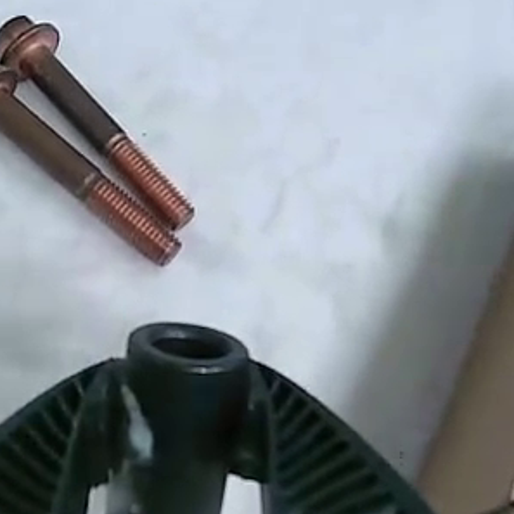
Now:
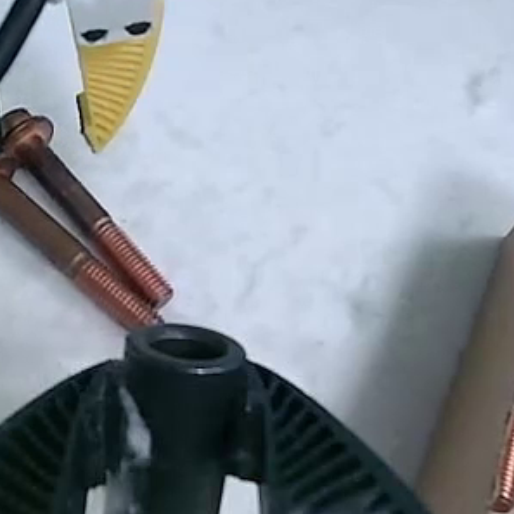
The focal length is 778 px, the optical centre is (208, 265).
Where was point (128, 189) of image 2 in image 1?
[149, 100]
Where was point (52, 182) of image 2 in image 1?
[61, 96]
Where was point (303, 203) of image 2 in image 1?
[335, 117]
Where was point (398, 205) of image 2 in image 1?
[438, 119]
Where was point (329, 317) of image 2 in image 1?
[359, 240]
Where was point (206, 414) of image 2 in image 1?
moved
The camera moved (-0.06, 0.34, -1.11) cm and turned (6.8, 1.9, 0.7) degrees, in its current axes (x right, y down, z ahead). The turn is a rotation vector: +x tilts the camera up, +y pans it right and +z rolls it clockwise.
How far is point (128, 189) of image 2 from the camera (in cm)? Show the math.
Same point in image 1: (149, 100)
Lens distortion: small
Without the rotation = (149, 100) rotated by (-6.8, -1.9, -0.7) degrees = (123, 195)
Parallax in y = 195 - 189 = 6 px, too small to triangulate
Depth by eye: about 24.9 cm
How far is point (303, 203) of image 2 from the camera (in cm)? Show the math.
Same point in image 1: (335, 117)
Lens distortion: small
Without the rotation = (335, 117) rotated by (-6.8, -1.9, -0.7) degrees = (306, 210)
Parallax in y = 210 - 203 = 7 px, too small to triangulate
Depth by eye: about 26.4 cm
